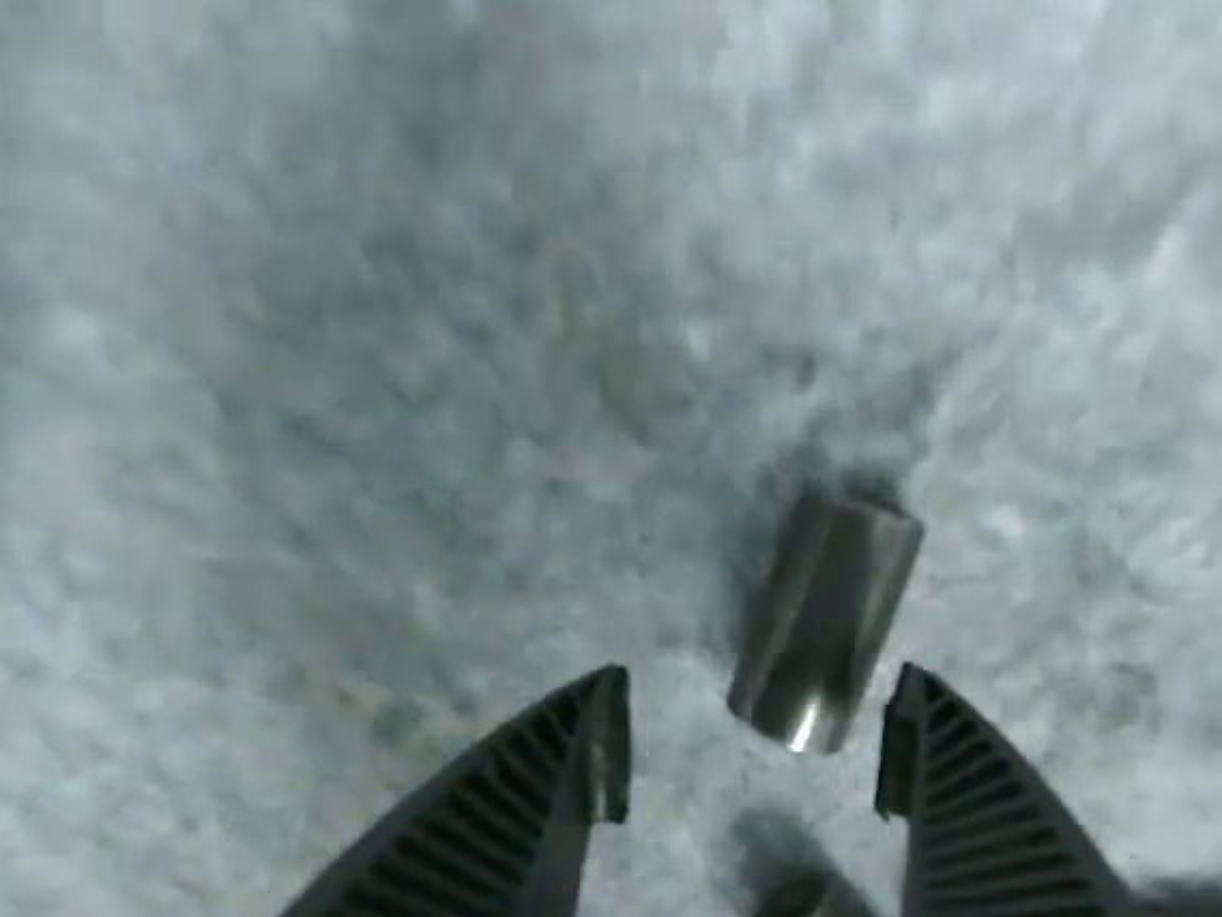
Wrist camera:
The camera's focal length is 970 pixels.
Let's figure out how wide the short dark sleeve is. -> about 2.0 centimetres
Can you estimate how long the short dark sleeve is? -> about 3.7 centimetres
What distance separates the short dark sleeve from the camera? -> about 13.6 centimetres
